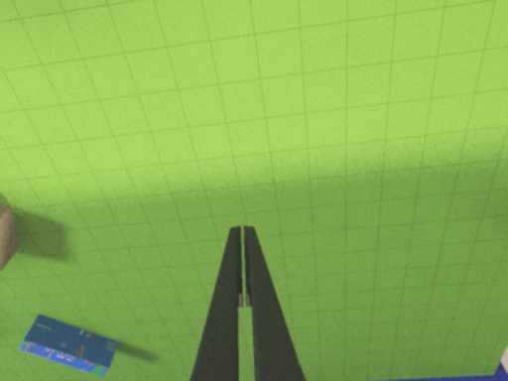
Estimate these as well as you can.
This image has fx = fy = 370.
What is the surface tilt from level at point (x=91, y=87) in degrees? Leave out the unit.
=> 0
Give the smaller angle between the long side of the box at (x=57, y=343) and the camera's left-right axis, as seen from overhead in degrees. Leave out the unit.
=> 34
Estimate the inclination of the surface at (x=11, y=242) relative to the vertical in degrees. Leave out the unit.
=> 0
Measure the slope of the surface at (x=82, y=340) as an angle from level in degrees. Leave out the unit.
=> 90
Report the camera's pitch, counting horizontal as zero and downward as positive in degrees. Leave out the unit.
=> 54
